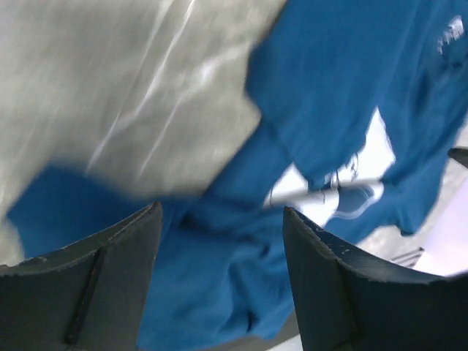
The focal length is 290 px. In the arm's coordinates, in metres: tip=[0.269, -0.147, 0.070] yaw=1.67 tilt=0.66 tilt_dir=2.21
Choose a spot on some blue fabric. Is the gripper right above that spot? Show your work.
Blue fabric: at (335, 58)
Going straight down, the gripper lands at: (174, 162)
Offset right in the picture ≈ 0.138 m
Offset up in the picture ≈ 0.055 m
Picture right, in the arm's axes = (cos(yaw), sin(yaw)) = (cos(1.67), sin(1.67)) = (-0.099, 0.995)
Picture up, in the arm's axes = (-sin(yaw), cos(yaw)) = (-0.995, -0.099)
Move = offset right · picture right + offset up · picture up = 0.138 · (-0.099, 0.995) + 0.055 · (-0.995, -0.099) = (-0.068, 0.132) m
New position = tip + move = (0.269, -0.147) + (-0.068, 0.132) = (0.201, -0.015) m
Length of the move = √((-0.068)² + 0.132²) = 0.148 m
Lined up (within 0.02 m)? 0.148 ≥ 0.02, so no
